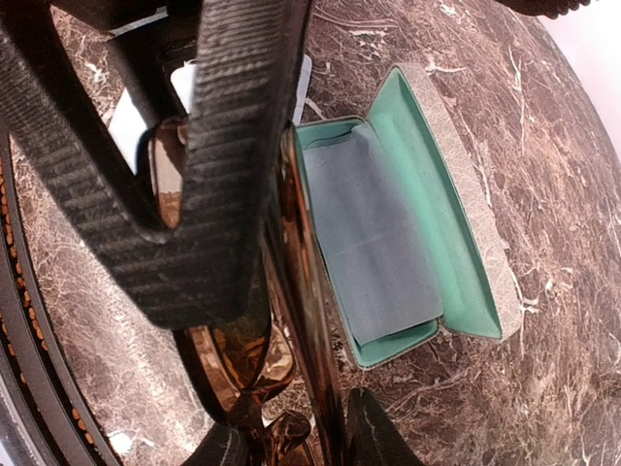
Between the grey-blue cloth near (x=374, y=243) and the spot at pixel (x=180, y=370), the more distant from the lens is the grey-blue cloth near (x=374, y=243).
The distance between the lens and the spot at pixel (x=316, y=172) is 8.7 in.
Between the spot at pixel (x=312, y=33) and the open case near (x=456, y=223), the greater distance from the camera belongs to the spot at pixel (x=312, y=33).
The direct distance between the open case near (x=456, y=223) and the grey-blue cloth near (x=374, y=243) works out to 2.7 in.
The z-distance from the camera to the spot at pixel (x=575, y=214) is 11.3 in.
